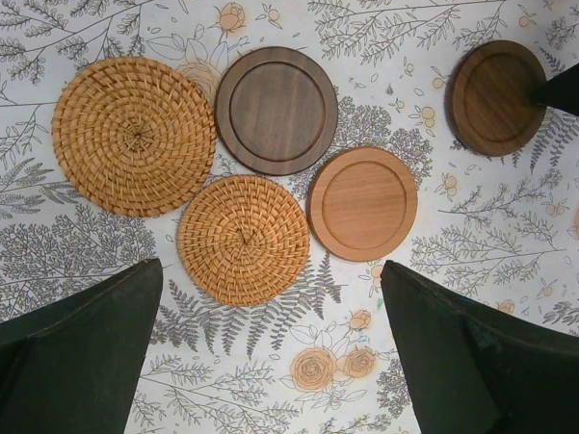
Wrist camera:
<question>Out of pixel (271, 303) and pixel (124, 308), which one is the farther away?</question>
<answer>It would be pixel (271, 303).</answer>
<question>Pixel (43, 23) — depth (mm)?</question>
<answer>236 millimeters or so.</answer>
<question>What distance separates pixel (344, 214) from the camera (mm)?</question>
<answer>Roughly 294 millimeters.</answer>
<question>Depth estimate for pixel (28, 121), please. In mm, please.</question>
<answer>Close to 242 millimeters.</answer>
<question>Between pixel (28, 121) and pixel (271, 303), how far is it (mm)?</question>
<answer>Close to 213 millimeters.</answer>
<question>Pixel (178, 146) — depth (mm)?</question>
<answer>260 millimeters.</answer>
